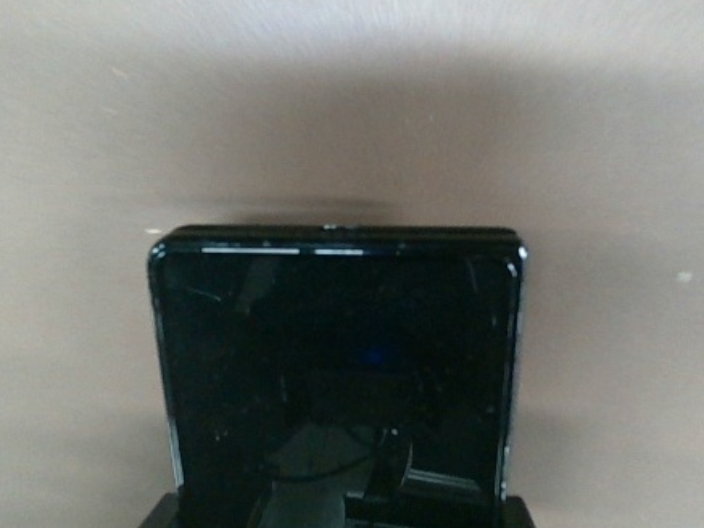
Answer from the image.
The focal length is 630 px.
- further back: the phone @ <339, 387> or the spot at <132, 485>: spot at <132, 485>
